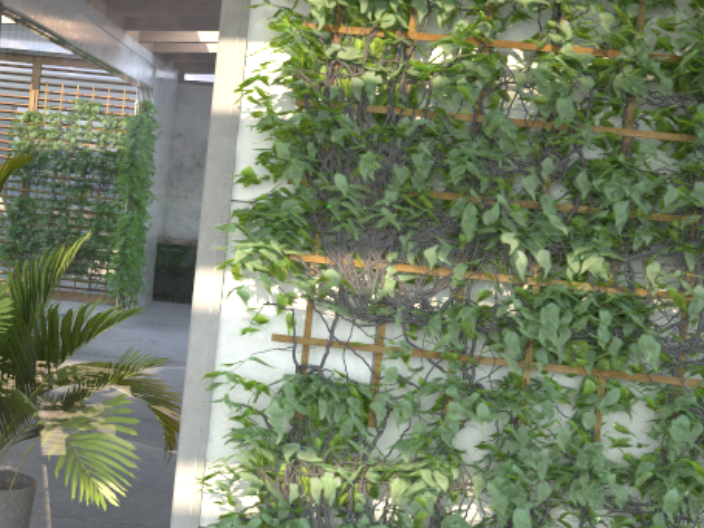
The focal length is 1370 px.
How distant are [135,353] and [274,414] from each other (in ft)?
1.68

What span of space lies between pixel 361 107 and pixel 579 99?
63cm

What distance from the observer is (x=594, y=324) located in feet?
12.3

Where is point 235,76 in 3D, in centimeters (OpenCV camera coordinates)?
(-33, -53, 385)

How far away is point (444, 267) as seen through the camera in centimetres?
392

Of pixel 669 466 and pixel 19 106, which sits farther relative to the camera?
pixel 19 106

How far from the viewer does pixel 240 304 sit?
11.9 feet

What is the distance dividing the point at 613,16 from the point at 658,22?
0.12 meters

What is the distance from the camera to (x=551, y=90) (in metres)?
3.64

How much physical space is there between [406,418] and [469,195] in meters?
0.62

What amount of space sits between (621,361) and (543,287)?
28cm

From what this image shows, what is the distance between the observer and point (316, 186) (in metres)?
3.74

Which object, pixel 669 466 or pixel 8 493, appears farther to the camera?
pixel 8 493

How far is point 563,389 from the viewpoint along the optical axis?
394 cm

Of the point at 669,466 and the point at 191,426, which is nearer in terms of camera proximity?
the point at 669,466

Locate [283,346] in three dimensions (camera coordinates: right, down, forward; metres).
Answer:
(-0.20, 0.23, 3.92)

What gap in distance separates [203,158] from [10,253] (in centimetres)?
63

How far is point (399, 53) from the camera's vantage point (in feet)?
12.2

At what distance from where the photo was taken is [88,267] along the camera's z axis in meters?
3.91

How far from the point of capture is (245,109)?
3.88m

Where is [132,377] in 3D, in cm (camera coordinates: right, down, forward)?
(-63, 33, 393)
